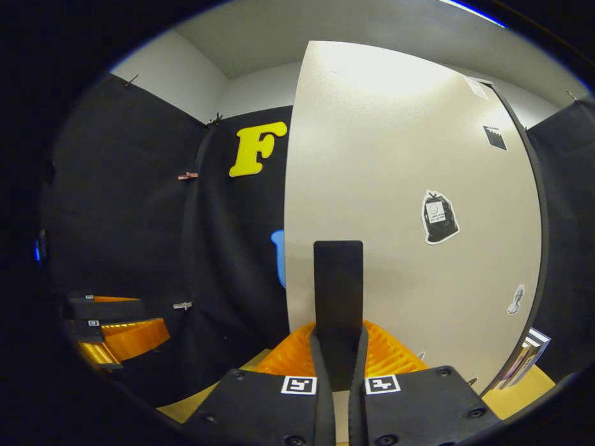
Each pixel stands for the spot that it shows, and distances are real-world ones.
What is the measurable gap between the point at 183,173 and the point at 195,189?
0.122 metres

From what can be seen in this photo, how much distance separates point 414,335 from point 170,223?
95.2 cm

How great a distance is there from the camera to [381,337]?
93mm

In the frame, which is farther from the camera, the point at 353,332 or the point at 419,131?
the point at 419,131

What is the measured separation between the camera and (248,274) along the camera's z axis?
2.507 feet

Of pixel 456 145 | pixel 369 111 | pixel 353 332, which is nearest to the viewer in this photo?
pixel 353 332

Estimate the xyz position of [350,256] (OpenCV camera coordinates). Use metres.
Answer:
(0.030, 0.022, 0.113)

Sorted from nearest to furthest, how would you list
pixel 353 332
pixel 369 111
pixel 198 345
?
pixel 353 332 < pixel 369 111 < pixel 198 345

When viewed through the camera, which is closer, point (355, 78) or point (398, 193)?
point (398, 193)

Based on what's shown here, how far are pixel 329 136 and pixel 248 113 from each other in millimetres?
988

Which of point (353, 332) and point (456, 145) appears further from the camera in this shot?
point (456, 145)

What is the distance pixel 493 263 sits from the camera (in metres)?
0.105

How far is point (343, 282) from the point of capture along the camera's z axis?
0.111 metres

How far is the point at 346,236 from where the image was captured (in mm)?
143

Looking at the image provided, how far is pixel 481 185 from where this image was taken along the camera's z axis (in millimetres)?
116

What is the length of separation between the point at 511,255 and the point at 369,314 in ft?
0.457

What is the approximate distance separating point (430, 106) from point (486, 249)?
161 millimetres

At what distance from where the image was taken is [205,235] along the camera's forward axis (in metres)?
0.848

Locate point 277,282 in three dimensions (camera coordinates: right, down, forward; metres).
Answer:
(-0.081, 0.250, 0.729)

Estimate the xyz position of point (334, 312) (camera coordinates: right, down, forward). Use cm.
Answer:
(2.0, 6.0, 10.9)

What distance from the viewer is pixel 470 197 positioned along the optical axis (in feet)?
0.391

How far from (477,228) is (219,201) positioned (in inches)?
35.31

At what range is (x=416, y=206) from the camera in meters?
0.133
